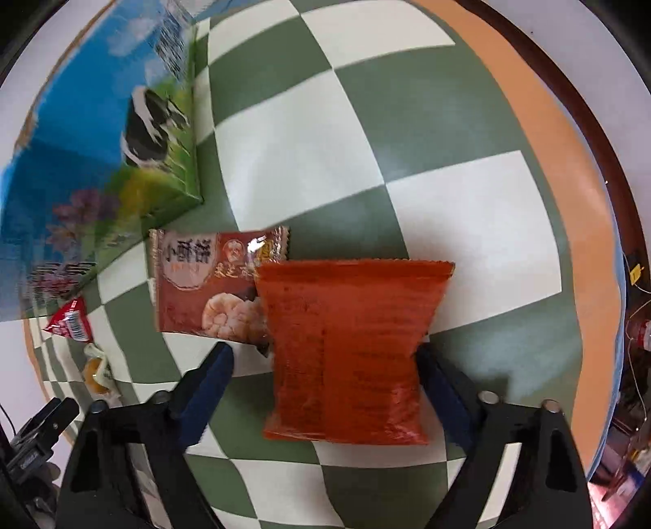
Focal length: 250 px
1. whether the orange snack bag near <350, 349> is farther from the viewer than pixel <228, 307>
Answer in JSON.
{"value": false}
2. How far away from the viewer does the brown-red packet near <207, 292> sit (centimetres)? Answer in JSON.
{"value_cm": 12.8}
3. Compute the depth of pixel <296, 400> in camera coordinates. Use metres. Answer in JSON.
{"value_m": 0.101}
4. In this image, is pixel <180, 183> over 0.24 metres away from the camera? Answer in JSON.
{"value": false}
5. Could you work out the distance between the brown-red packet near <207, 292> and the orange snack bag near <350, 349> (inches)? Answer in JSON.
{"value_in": 3.3}
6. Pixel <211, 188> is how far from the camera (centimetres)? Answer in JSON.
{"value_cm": 13.1}
